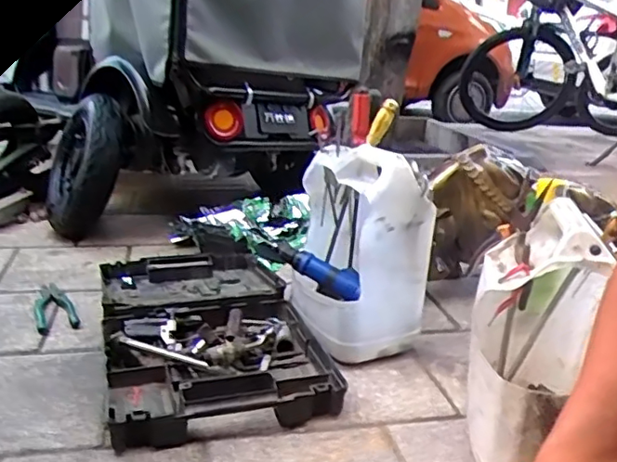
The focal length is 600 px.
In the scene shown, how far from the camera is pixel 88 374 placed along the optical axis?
2.981ft

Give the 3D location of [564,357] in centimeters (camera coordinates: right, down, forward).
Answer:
(37.0, 18.3, 86.9)

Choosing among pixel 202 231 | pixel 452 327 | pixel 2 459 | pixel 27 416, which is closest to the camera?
pixel 2 459

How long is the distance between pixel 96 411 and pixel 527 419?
0.566 m

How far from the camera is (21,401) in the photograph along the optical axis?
0.833 metres

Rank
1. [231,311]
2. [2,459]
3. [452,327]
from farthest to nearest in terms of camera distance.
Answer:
[452,327], [231,311], [2,459]

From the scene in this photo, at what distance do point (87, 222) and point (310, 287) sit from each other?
60.7 centimetres

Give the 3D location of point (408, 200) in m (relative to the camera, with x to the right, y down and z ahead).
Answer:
(0.156, -0.047, 0.940)

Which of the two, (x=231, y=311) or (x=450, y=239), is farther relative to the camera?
(x=450, y=239)

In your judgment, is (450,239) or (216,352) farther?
(450,239)

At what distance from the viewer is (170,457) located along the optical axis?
29.78 inches

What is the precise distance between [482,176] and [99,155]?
81.8 centimetres

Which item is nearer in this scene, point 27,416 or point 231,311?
point 27,416

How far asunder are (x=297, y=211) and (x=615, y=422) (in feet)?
3.979

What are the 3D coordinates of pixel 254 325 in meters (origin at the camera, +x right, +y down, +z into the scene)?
(-0.092, 0.159, 1.014)

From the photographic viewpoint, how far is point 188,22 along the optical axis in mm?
1238

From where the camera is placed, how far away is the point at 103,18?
1695mm

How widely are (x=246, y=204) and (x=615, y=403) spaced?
45.94 inches

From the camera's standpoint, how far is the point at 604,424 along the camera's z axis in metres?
0.363

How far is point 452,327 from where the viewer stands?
3.809 feet

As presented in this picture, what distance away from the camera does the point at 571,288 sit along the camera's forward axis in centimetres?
80.7

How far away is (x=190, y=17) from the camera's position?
124.8 cm

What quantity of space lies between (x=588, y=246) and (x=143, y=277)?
2.733 feet
